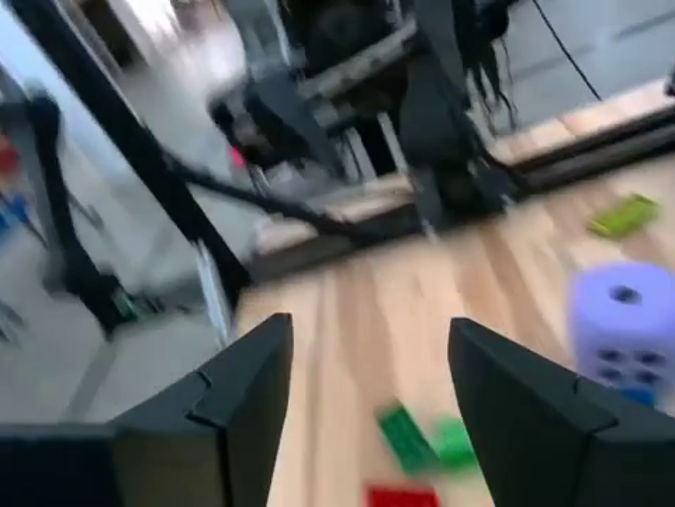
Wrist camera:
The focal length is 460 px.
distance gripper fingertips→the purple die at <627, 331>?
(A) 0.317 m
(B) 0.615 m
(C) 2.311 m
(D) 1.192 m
(A) 0.317 m
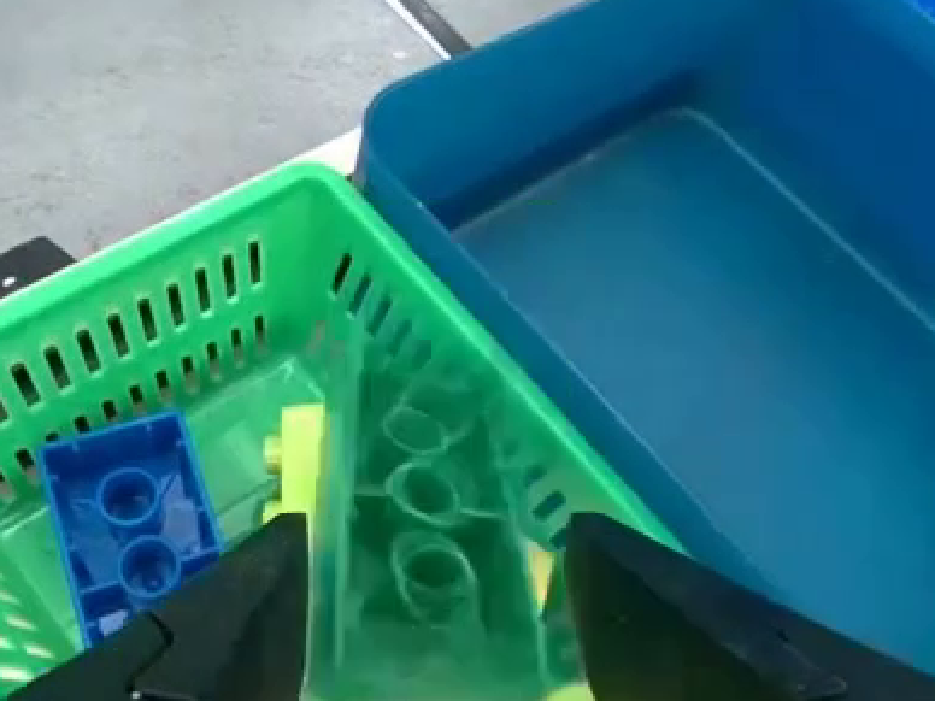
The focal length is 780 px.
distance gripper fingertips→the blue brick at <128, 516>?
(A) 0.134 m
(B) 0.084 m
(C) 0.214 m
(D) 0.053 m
(B) 0.084 m
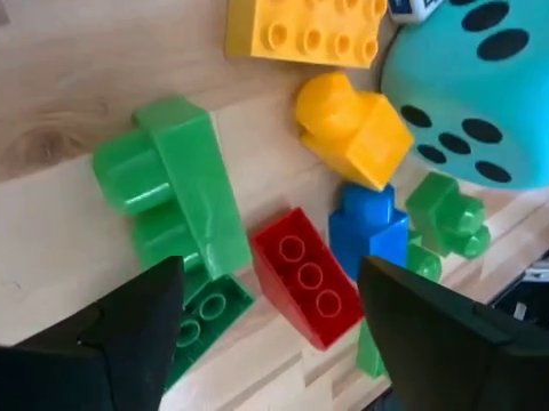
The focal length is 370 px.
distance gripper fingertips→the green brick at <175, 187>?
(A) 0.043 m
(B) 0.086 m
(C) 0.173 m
(A) 0.043 m
